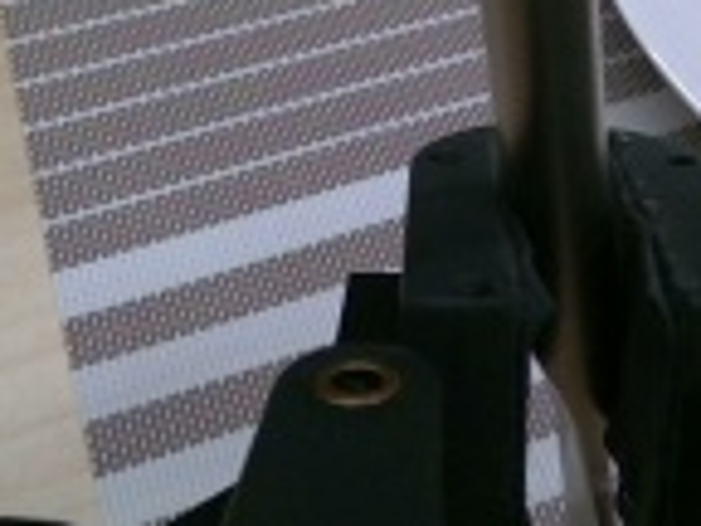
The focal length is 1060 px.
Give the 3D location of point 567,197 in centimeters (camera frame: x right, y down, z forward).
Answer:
(1.8, -0.6, 8.7)

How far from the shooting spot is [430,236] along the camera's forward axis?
0.09 meters

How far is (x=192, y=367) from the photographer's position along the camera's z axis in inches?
8.55

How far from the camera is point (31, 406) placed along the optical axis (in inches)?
8.46

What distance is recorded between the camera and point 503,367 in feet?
0.26

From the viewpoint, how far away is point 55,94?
246 millimetres

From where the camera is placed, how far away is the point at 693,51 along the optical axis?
0.21m

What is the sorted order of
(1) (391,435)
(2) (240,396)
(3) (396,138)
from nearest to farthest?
(1) (391,435) → (2) (240,396) → (3) (396,138)

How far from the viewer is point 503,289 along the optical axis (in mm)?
78

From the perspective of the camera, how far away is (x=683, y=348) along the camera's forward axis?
0.08 metres

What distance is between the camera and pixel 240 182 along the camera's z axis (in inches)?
9.26

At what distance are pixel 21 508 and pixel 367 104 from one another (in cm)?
11.0

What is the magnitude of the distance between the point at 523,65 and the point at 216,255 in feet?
0.50

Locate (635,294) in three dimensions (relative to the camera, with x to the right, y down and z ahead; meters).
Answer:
(0.024, 0.003, 0.085)

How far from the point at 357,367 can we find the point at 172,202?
165 mm

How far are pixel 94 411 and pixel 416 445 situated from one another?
0.516 ft

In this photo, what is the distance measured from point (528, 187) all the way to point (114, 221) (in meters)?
0.16

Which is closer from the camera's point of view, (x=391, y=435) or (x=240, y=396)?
(x=391, y=435)

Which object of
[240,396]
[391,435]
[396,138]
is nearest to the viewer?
[391,435]

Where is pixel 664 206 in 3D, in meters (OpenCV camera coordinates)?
(0.027, -0.005, 0.089)

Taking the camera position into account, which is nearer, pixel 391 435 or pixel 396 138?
pixel 391 435
